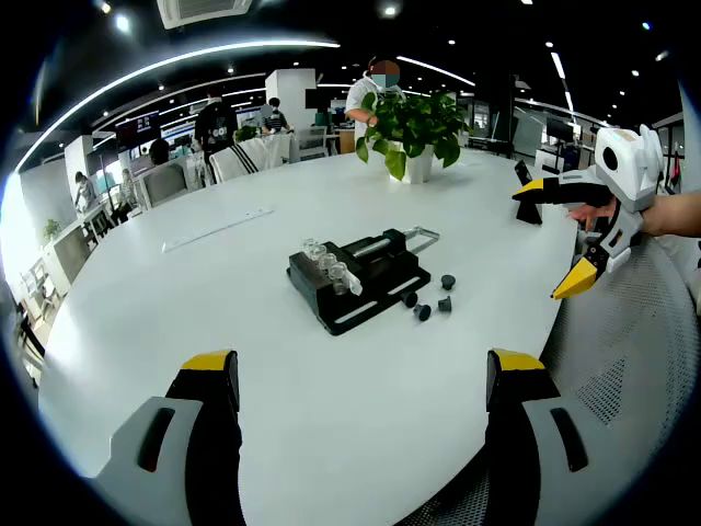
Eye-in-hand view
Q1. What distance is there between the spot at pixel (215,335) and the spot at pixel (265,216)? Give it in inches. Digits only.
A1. 14.1

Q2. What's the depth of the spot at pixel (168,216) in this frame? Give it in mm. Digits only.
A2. 629

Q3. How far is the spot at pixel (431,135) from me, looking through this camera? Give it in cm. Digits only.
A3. 57.6

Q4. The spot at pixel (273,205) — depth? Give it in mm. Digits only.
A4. 581

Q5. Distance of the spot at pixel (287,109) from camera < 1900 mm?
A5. nope

